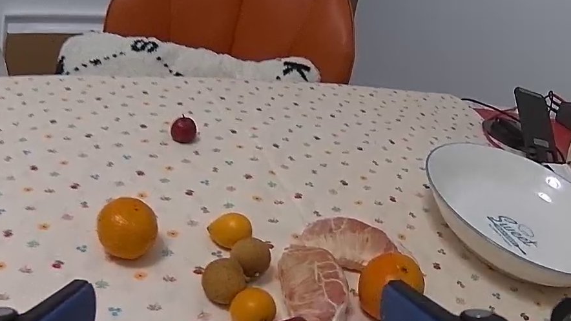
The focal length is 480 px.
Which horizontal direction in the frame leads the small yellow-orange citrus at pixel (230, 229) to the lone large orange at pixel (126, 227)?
Left.
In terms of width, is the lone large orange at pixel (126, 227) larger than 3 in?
No.
